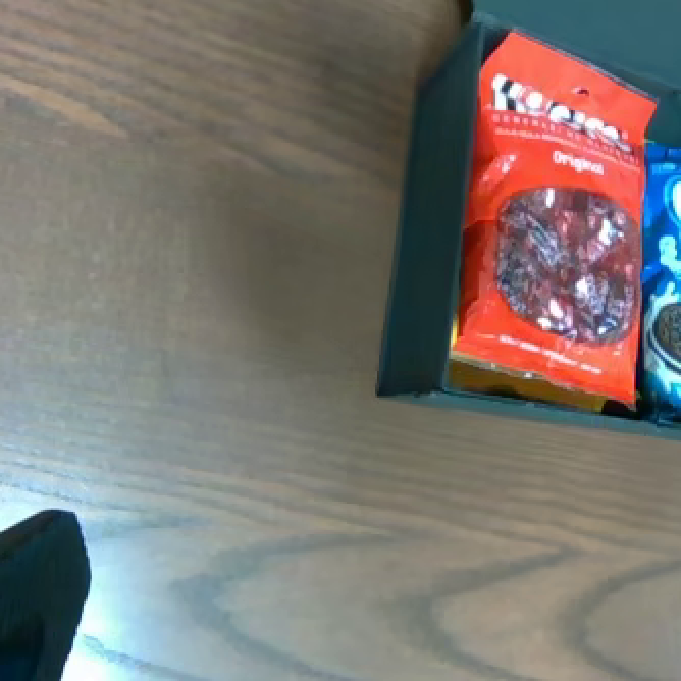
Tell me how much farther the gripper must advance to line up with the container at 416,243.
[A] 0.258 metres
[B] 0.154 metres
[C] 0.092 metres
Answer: A
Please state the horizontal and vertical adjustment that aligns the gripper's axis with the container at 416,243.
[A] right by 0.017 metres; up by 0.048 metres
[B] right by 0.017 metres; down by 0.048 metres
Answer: B
